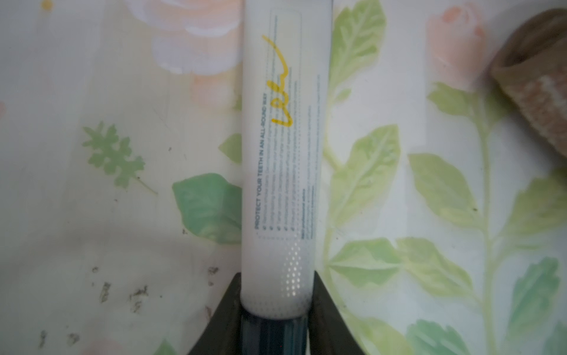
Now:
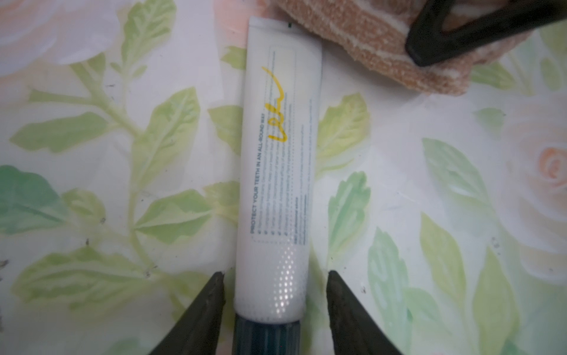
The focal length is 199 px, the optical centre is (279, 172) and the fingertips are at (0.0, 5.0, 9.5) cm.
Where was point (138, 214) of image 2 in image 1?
[333, 251]
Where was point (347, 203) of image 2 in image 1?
[534, 288]
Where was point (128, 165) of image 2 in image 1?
[326, 199]
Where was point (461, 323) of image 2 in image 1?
out of view
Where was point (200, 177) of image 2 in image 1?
[393, 227]
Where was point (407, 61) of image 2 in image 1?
out of view
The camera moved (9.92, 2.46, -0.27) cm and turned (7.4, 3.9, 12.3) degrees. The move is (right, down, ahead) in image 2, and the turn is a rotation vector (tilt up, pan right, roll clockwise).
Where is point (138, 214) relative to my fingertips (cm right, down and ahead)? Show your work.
In image 1: (333, 251)
Lens distortion: small
With the camera's turn undone = (333, 251) rotated by (-7.4, -3.9, -12.3) degrees = (340, 268)
Shift in x = 340 - 138 = 202 px
Pixels from centre = 340 - 279 = 61 px
Depth = (focal length * move right - pixels from centre * move ahead) / shift = (199 * 9.92 - 61 * (-0.27)) / 202 = (1974.08 - (-16.47)) / 202 = 1990.55 / 202 = 9.9 cm
Right of the camera ≈ -7.0 cm
Down from the camera ≈ 1.9 cm
From the fingertips = (right, down, depth) - fingertips = (-7.0, 1.9, 9.9) - (0.0, 5.0, 9.5) = (-7.0, -3.1, 0.4) cm
Between the fingers? no
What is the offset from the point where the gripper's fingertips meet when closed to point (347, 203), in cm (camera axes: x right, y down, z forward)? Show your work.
In image 1: (534, 288)
Lens distortion: small
With the camera's turn undone = (534, 288) rotated by (-7.4, -3.9, -12.3) degrees = (536, 256)
Shift in x = 536 - 347 = 189 px
Pixels from centre = 536 - 279 = 257 px
Depth = (focal length * move right - pixels from centre * move ahead) / shift = (199 * 9.92 - 257 * (-0.27)) / 189 = (1974.08 - (-69.39)) / 189 = 2043.47 / 189 = 10.8 cm
Right of the camera = (x - centre x) * depth / focal length = (347 - 279) * 10.8 / 199 = 3.7 cm
Down from the camera = (y - centre y) * depth / focal length = (203 - 172) * 10.8 / 199 = 1.7 cm
From the fingertips = (right, down, depth) - fingertips = (3.7, 1.7, 10.8) - (0.0, 5.0, 9.5) = (3.7, -3.3, 1.3) cm
Between the fingers? no
